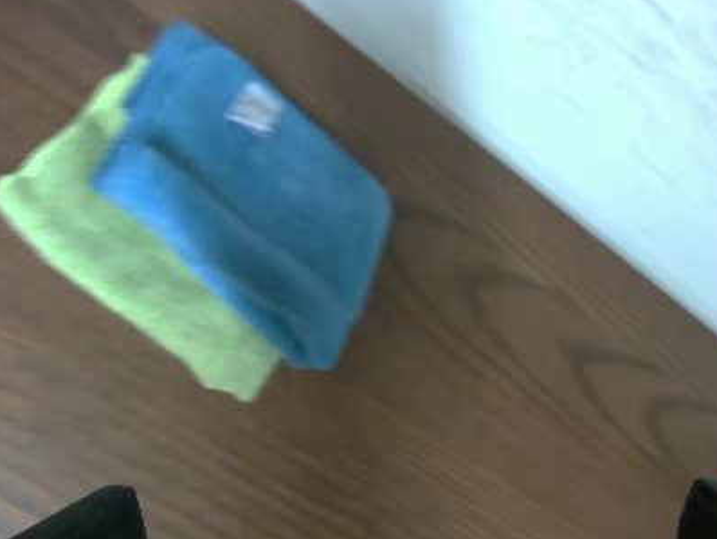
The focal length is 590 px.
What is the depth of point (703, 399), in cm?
52.3
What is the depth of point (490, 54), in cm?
41.1
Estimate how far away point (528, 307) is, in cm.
44.8
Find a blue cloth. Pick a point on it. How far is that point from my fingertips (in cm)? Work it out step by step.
Where the fingertips would meet: pixel (395, 511), depth ≈ 9.5 cm
Blue cloth: pixel (226, 170), depth ≈ 29.0 cm
Forward = object depth - fingertip depth = 29.0 - 9.5 = 19.5 cm
Right of the fingertips ≈ -8.6 cm
Down from the fingertips ≈ -10.0 cm
Total distance = √(forward² + right² + down²) = √(19.5² + (-8.6)² + (-10.0)²) = 23.5 cm
